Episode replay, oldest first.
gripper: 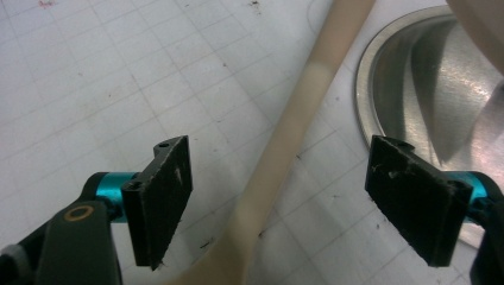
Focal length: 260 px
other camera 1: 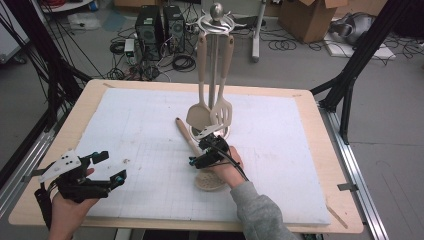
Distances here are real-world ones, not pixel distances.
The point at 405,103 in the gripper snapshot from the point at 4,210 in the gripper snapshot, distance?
~198mm
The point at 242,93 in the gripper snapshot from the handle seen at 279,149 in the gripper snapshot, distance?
The distance is about 43mm.
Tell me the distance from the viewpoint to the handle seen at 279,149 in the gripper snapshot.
113mm from the camera.
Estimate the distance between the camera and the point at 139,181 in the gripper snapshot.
Roughly 67mm from the viewpoint.
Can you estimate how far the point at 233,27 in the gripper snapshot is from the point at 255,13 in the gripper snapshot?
It's about 18mm.
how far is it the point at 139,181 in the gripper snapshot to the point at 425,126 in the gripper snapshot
Just about 129mm.
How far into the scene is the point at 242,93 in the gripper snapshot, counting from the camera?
139mm from the camera.
